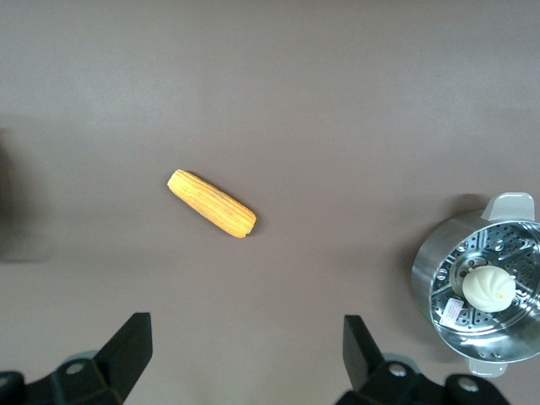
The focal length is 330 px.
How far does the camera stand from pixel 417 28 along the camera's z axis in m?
0.498

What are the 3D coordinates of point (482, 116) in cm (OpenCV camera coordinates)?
(33.9, -14.2, 52.2)

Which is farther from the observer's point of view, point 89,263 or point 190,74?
point 89,263

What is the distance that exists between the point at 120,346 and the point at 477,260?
607 millimetres

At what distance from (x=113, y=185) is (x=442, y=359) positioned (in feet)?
2.245

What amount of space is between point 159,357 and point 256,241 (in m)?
0.305

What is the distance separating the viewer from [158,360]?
0.631 metres

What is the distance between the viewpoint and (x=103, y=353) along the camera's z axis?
0.115m

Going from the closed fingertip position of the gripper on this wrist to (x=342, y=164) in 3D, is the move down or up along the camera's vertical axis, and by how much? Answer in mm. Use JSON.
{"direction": "up", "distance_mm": 124}

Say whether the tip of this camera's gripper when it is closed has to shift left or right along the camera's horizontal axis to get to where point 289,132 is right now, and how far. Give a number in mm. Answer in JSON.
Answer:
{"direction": "right", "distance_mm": 40}

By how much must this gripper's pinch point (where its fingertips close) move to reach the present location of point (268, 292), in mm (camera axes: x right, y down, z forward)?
(5, 102, 431)

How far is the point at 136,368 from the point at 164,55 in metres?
0.501

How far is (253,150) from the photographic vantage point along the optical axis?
54.2cm

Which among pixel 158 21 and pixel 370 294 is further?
pixel 370 294

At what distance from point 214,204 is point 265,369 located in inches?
13.60

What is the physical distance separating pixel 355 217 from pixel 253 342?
0.997ft

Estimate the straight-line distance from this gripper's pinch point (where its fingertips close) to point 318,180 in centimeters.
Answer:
40.8

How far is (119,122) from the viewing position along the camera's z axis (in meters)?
0.538

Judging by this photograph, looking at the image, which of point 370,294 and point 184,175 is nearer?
point 184,175

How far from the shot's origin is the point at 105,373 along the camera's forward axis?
11.2cm

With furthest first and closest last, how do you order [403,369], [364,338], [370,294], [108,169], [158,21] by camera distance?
[370,294]
[108,169]
[158,21]
[364,338]
[403,369]

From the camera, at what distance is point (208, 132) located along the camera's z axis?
0.538 m

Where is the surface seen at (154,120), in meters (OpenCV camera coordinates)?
(-0.193, -0.138, 0.536)

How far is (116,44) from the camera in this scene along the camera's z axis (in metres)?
0.513

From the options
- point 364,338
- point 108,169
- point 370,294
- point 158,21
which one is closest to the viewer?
point 364,338

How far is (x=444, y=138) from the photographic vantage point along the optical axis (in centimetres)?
53.1

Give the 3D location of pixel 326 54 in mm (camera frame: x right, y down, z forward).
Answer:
(86, -234, 508)
